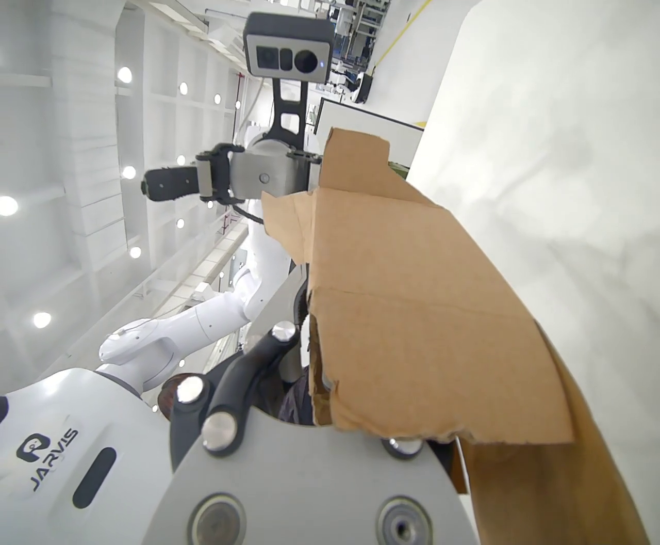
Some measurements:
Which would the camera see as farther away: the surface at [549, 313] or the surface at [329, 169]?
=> the surface at [549, 313]
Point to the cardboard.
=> [412, 310]
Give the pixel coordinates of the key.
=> not in view
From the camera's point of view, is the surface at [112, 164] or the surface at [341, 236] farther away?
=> the surface at [112, 164]
